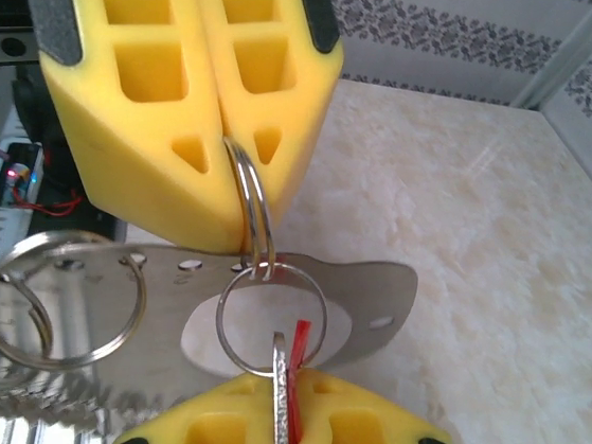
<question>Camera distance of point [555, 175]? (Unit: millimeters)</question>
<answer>It's 673 mm away.</answer>
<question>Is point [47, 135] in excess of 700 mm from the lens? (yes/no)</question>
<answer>No.</answer>
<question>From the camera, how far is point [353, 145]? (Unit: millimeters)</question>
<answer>Maybe 570 mm.</answer>
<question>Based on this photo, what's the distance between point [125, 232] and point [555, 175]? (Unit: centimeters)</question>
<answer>approx 64.7 cm</answer>
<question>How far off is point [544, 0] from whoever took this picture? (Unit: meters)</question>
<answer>Roughly 0.697 m from the viewpoint.</answer>
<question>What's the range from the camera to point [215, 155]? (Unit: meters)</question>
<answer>Approximately 0.065 m.</answer>
